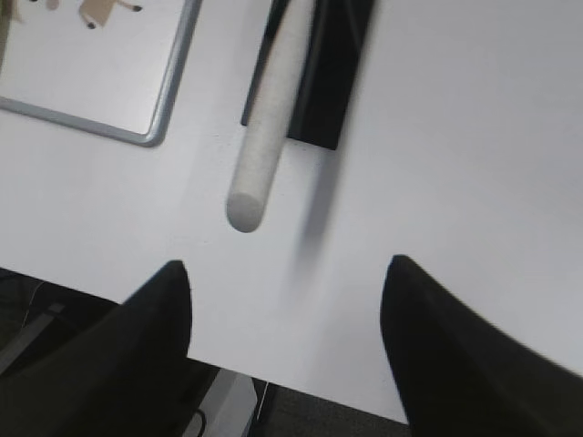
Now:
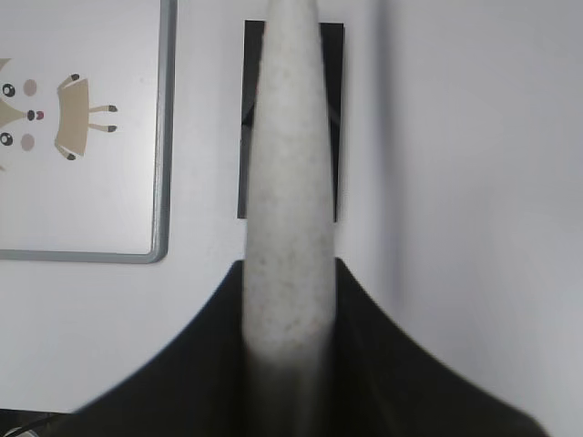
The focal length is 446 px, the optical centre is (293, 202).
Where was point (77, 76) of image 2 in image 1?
out of view
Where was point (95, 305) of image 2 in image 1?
[78, 176]
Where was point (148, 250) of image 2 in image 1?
[145, 131]
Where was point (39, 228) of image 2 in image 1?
[42, 88]
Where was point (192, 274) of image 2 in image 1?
[182, 167]
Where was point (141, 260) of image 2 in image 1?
[136, 139]
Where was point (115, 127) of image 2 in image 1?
[141, 8]
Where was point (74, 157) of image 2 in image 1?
[94, 27]
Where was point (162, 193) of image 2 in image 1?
[172, 80]
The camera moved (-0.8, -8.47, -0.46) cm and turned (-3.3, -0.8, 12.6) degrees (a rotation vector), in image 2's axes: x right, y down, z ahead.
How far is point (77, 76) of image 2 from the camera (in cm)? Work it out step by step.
In image 1: out of view, so can't triangulate
Depth by eye ≈ 34.9 cm
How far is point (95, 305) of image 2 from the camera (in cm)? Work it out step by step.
In image 1: (78, 176)
Lens distortion: small
With the camera's turn undone = (78, 176) rotated by (3.3, 0.8, -12.6) degrees = (82, 197)
Parallax in y = 197 - 305 = -108 px
Pixels from centre = 197 - 202 = -5 px
Depth = (focal length × move down - pixels from centre × move ahead) / parallax = (446 × (-8.47) - (-5) × (-0.46)) / (-108) = (-3777.62 - 2.3) / (-108) = -3779.92 / (-108) = 35.0 cm
